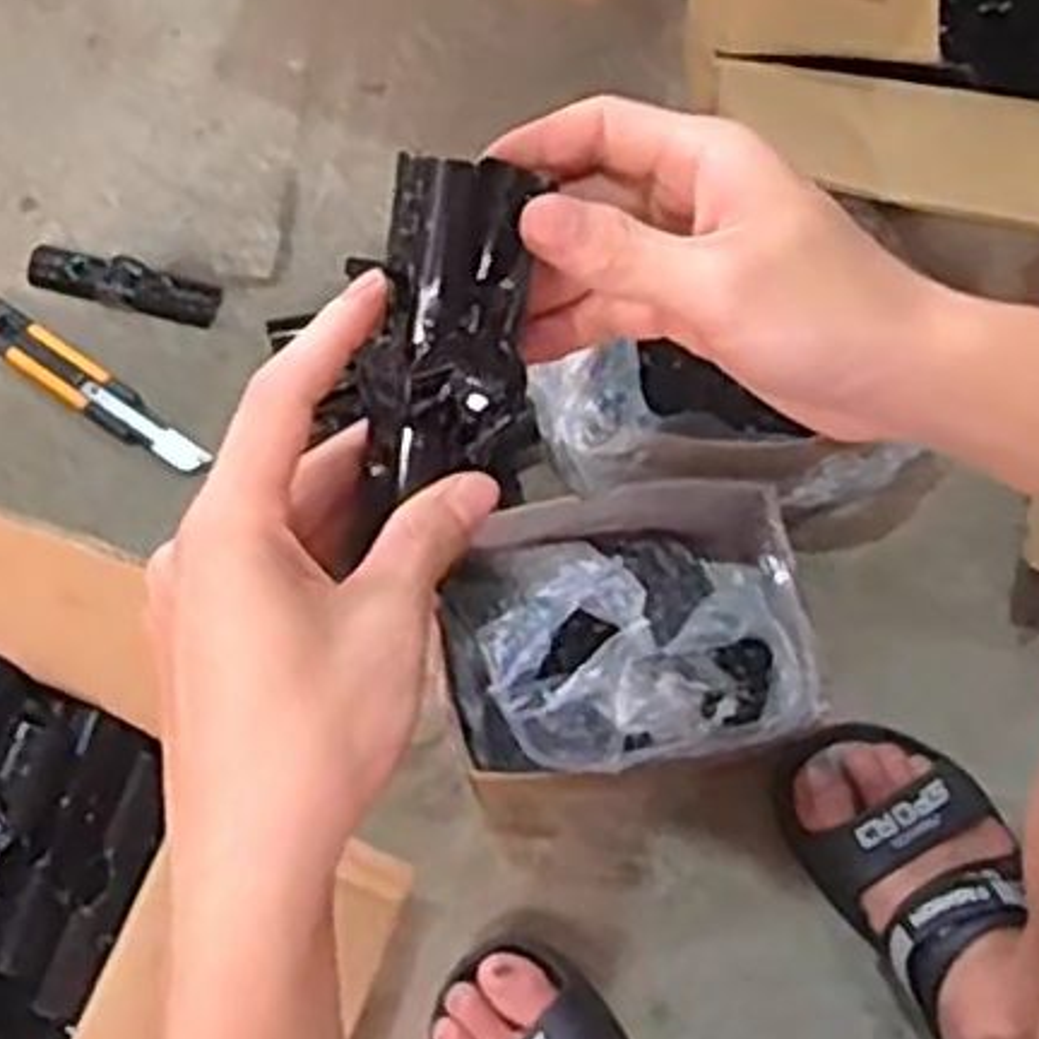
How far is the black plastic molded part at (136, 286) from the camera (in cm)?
95.1
